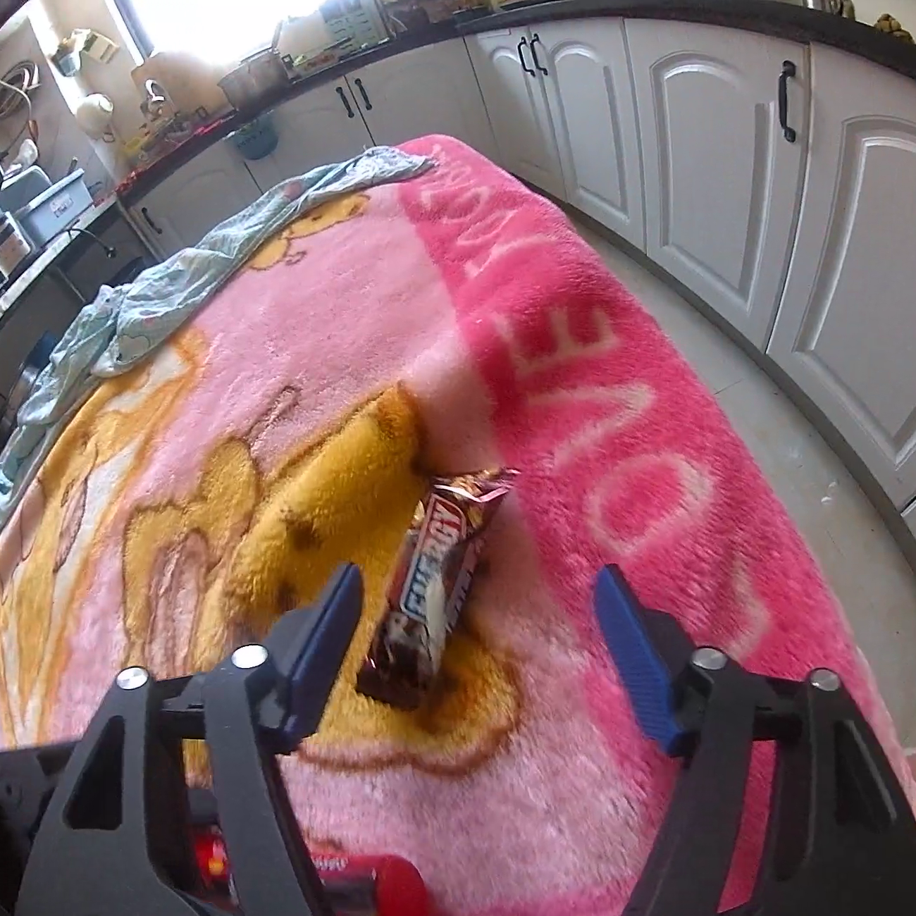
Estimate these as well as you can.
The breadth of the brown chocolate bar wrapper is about 2.3 centimetres.
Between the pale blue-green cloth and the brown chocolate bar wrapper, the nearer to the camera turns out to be the brown chocolate bar wrapper.
